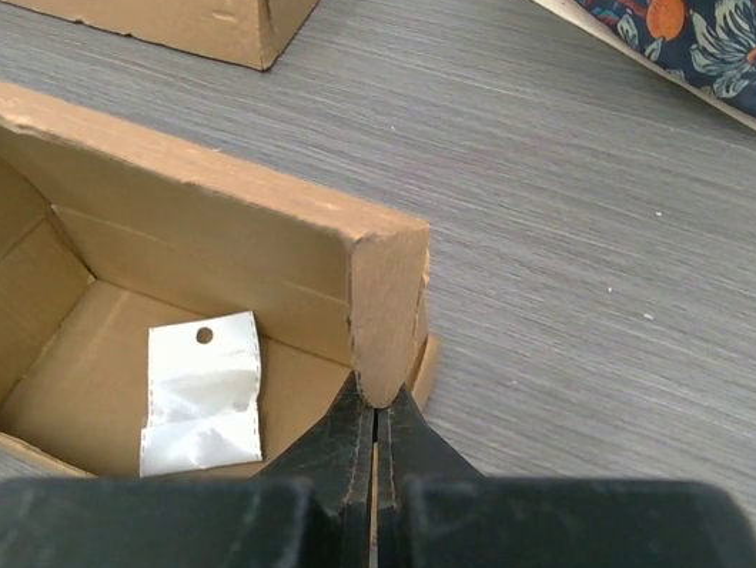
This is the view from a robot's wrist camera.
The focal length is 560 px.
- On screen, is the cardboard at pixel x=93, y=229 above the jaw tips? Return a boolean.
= True
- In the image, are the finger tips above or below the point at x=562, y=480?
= Above
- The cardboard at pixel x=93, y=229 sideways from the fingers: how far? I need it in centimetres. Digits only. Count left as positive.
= 11.7
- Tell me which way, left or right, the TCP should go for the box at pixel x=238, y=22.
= left
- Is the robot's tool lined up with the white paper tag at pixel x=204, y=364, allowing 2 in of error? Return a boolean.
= False
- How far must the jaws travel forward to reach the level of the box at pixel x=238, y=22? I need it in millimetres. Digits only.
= 265
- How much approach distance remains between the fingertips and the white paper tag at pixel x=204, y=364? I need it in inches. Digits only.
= 2.1
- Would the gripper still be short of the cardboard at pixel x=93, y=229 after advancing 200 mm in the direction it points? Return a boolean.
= False
